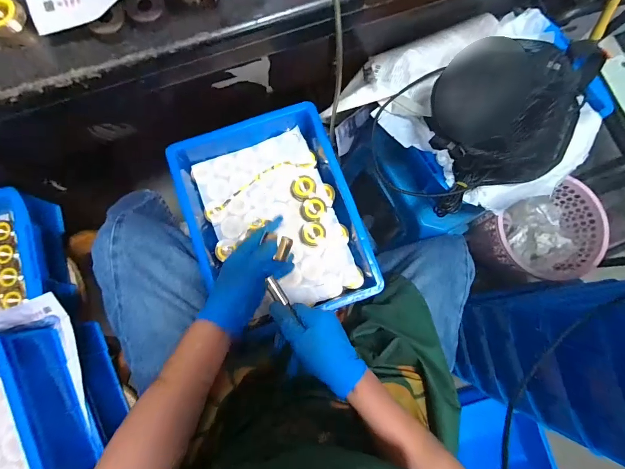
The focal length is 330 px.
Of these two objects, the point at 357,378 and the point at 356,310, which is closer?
the point at 357,378

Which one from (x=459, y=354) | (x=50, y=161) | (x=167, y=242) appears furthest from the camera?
(x=459, y=354)

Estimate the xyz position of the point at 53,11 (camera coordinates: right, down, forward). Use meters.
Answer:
(-0.257, -0.222, 0.325)

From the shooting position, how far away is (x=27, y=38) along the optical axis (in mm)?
341

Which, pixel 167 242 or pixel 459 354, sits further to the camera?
pixel 459 354

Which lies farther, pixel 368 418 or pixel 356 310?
pixel 356 310

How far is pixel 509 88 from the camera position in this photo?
1.578ft

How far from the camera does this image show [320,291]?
560 millimetres

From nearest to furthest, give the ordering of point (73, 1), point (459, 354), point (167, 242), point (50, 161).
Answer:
point (73, 1)
point (167, 242)
point (50, 161)
point (459, 354)

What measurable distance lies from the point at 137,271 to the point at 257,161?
279 mm

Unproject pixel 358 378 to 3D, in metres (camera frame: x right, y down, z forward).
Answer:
(0.052, 0.162, 0.369)

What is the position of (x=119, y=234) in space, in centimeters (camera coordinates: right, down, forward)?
(-25.8, 0.0, 43.7)

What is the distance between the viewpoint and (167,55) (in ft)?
1.177

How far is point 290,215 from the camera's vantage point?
1.893 feet

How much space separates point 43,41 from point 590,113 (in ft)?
2.650

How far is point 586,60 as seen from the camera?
56.3 cm

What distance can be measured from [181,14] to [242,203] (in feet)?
0.963

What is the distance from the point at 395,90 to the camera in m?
0.555

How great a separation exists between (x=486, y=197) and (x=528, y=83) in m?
0.174

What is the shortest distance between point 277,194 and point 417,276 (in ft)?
0.934

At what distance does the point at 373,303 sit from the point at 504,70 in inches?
16.02

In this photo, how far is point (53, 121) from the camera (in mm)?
589

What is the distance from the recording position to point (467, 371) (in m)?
0.836
